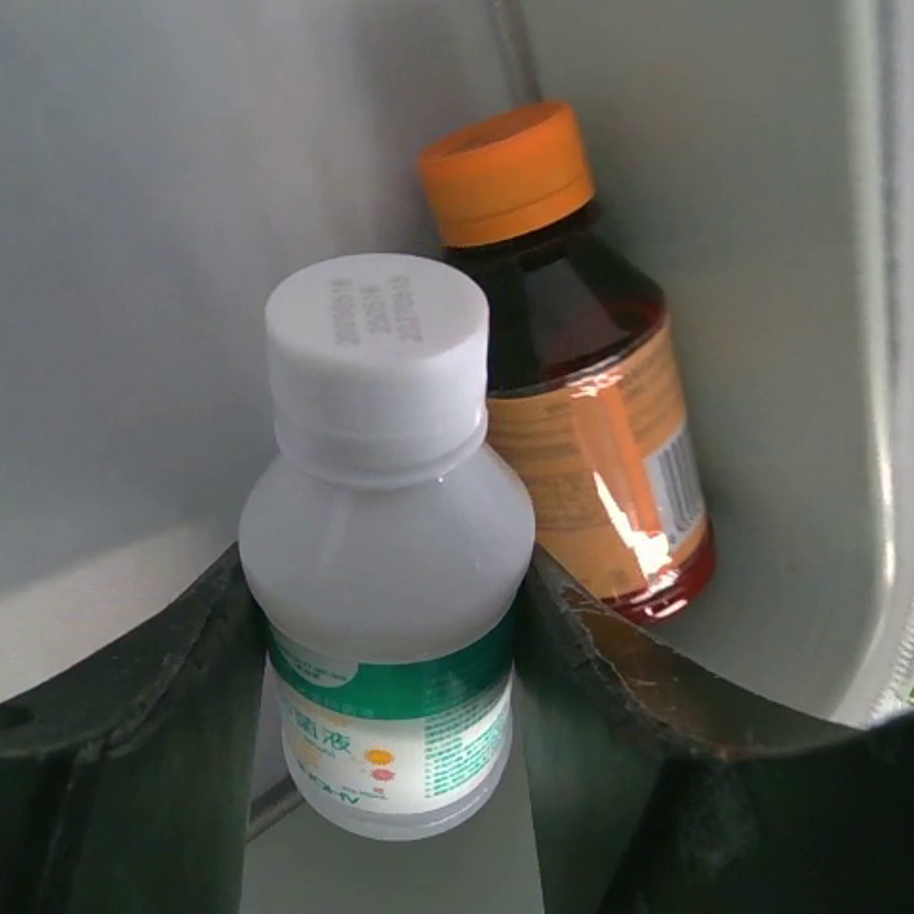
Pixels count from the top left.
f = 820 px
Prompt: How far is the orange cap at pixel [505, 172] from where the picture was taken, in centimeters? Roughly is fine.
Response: I'd say 14 cm.

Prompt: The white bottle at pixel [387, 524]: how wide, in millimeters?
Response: Probably around 42 mm.

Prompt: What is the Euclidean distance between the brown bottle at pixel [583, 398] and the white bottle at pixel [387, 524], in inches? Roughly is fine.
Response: My estimate is 2 in.

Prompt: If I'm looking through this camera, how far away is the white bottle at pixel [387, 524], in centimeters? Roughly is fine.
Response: 11 cm or so.

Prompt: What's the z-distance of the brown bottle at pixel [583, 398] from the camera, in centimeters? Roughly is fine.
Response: Close to 14 cm.

